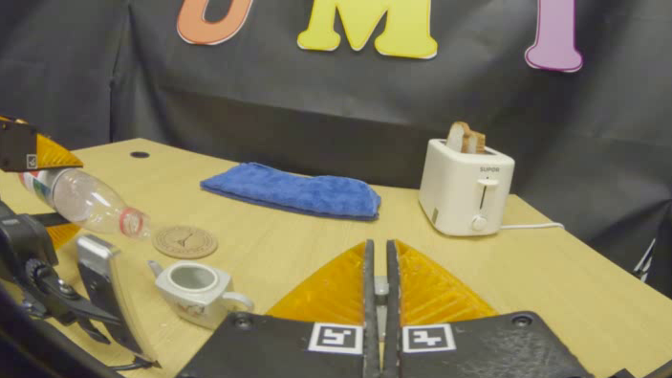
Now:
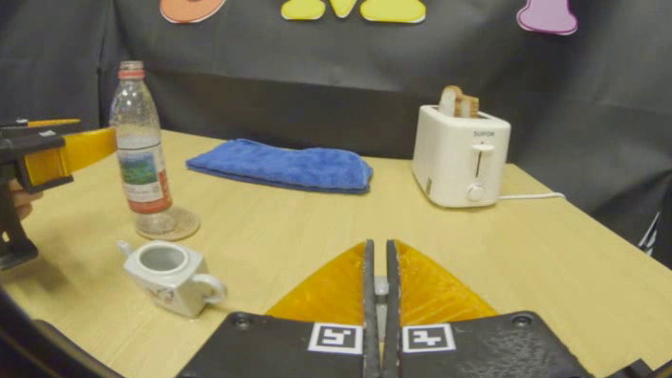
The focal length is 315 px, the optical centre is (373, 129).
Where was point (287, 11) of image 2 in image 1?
[303, 41]
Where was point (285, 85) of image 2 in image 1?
[299, 113]
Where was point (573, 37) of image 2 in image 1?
[577, 74]
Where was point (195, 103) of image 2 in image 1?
[209, 125]
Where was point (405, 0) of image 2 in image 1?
[418, 36]
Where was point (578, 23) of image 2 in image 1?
[583, 60]
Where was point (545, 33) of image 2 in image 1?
[551, 71]
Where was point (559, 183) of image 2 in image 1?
[559, 213]
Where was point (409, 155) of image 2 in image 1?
[416, 185]
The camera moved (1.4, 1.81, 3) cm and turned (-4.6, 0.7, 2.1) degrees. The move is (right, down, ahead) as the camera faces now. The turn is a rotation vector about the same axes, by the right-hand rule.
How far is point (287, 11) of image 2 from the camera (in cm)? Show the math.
Same point in image 1: (303, 41)
Lens distortion: too large to triangulate
Estimated depth ≈ 69.8 cm
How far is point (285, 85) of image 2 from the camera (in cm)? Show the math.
Same point in image 1: (299, 113)
Lens distortion: too large to triangulate
Estimated depth ≈ 71.3 cm
